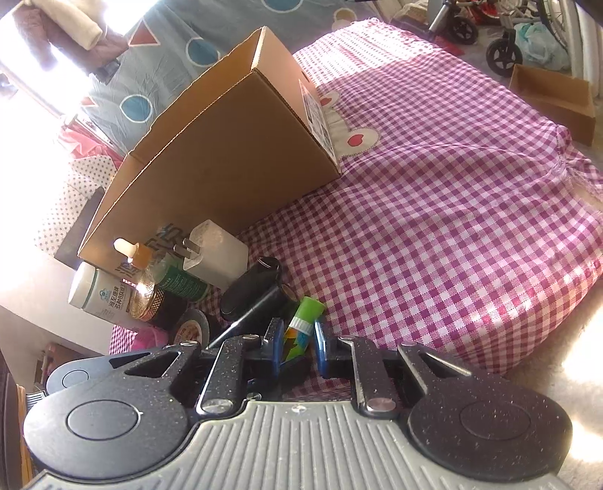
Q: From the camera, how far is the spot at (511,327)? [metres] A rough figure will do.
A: 0.10 m
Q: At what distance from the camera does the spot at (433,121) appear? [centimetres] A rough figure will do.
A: 18 cm
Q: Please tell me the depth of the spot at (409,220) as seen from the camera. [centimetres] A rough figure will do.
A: 16 cm
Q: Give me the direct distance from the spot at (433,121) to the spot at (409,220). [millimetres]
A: 95 mm
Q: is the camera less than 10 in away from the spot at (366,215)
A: yes
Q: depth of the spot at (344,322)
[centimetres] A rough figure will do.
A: 15 cm
